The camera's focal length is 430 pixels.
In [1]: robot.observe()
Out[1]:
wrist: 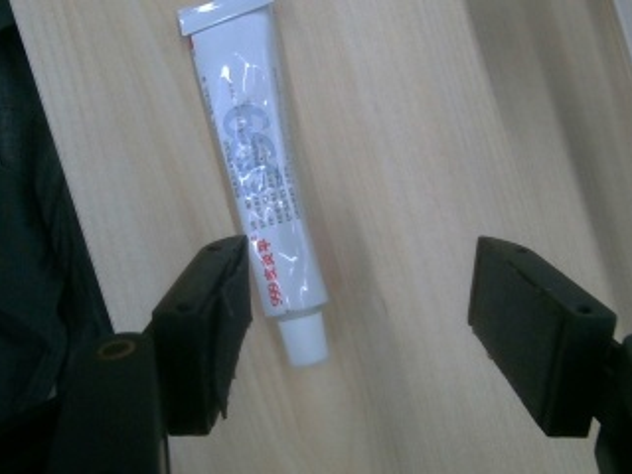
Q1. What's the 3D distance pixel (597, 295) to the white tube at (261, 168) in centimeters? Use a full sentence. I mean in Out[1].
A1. The vector from pixel (597, 295) to the white tube at (261, 168) has a length of 13.5 centimetres.

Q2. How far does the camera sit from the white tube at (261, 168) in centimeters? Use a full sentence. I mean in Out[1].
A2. The depth of the white tube at (261, 168) is 13.7 centimetres.

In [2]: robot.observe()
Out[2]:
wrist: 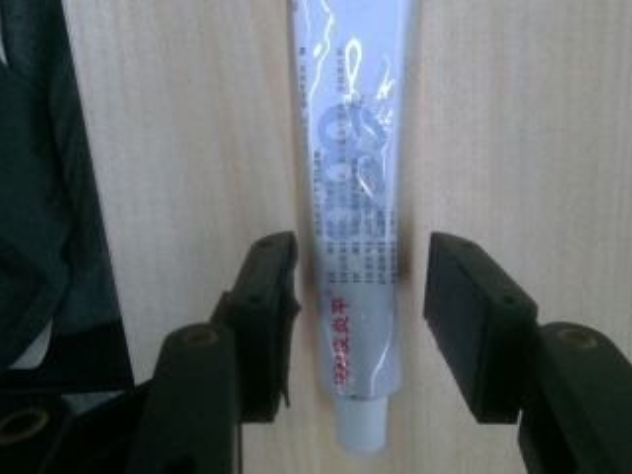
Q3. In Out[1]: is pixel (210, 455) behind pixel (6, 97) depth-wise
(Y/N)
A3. N

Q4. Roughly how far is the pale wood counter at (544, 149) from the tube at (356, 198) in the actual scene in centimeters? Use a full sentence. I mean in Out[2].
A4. The estimated distance from the tube at (356, 198) to the pale wood counter at (544, 149) is 5.5 centimetres.

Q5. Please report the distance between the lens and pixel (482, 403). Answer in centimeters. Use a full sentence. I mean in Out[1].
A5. Judging by eye, pixel (482, 403) is 16.0 centimetres from the camera.

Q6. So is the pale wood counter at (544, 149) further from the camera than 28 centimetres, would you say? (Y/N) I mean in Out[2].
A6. N

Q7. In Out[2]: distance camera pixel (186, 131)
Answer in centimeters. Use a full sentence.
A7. The range from the camera to pixel (186, 131) is 11.1 centimetres.

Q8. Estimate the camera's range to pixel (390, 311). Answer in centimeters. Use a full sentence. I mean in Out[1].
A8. The distance between the lens and pixel (390, 311) is 15.7 centimetres.

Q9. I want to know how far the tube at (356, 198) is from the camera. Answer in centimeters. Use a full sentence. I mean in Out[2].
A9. The tube at (356, 198) has a depth from the camera of 10.8 centimetres.

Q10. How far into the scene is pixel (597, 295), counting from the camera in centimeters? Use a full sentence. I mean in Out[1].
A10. The estimated depth of pixel (597, 295) from the camera is 16.2 centimetres.

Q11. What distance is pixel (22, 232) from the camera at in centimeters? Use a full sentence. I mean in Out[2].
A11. The distance between the lens and pixel (22, 232) is 19.5 centimetres.

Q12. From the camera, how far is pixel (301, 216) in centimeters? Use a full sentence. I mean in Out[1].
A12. Pixel (301, 216) has a depth from the camera of 13.7 centimetres.

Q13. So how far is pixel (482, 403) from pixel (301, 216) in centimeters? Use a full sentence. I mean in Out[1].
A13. The segment joining pixel (482, 403) and pixel (301, 216) has a length of 9.9 centimetres.

